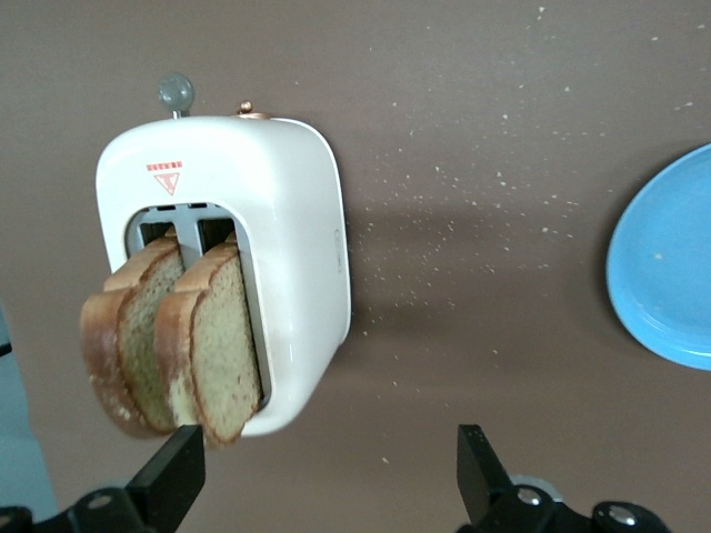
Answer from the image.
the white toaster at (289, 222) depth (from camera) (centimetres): 27.1
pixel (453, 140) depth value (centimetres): 37.7
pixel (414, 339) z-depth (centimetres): 43.8
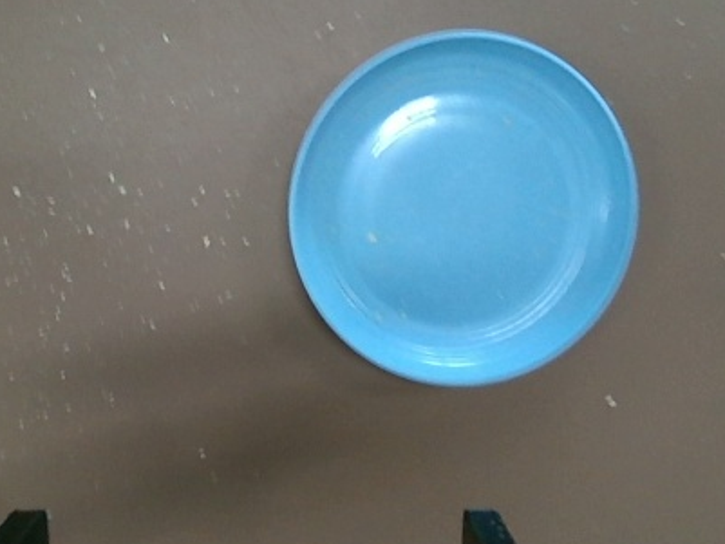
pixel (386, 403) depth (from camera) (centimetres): 43.2
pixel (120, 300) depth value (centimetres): 39.9
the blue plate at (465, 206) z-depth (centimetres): 41.5
